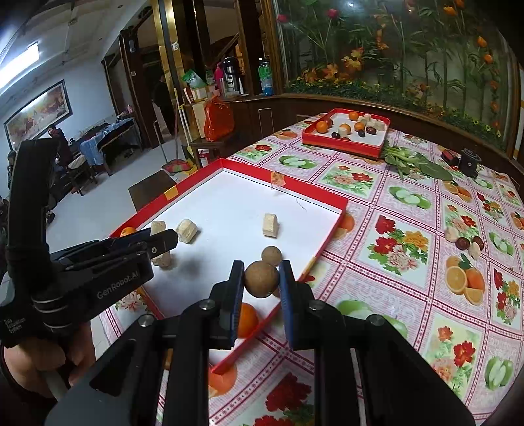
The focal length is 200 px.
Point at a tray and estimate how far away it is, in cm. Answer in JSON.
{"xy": [370, 145], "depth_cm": 32.2}
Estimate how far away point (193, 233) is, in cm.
22.6
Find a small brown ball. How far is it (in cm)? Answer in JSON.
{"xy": [261, 283], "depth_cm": 9.9}
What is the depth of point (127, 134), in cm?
261.5
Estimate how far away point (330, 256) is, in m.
0.199
